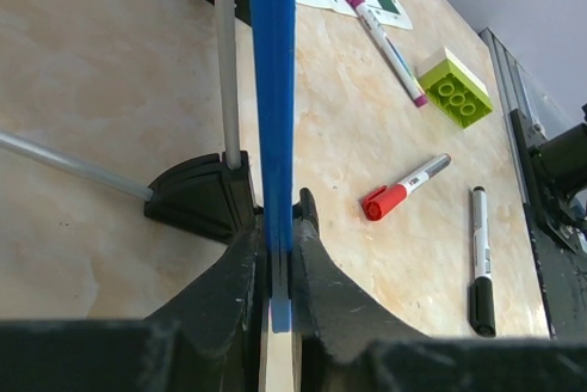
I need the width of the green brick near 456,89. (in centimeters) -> 4.0
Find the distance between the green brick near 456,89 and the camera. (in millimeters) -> 455
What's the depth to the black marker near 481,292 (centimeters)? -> 32.2
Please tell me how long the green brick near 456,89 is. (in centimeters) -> 7.2
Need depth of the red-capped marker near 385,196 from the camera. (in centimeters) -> 29.7
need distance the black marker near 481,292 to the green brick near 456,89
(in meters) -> 0.200
